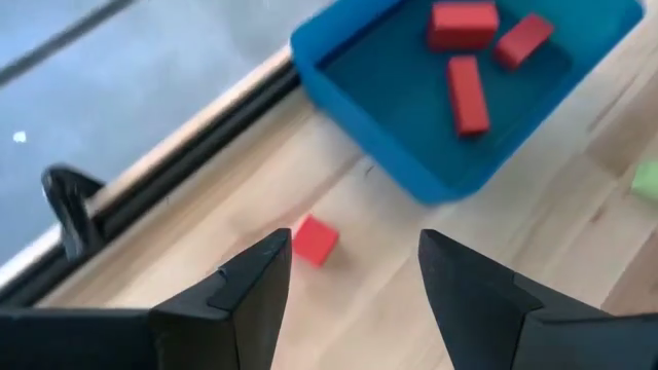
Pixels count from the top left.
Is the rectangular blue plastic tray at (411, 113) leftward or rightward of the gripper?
Easy: right.
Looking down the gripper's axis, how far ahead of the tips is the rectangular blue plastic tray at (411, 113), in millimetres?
222 mm in the pointing direction.
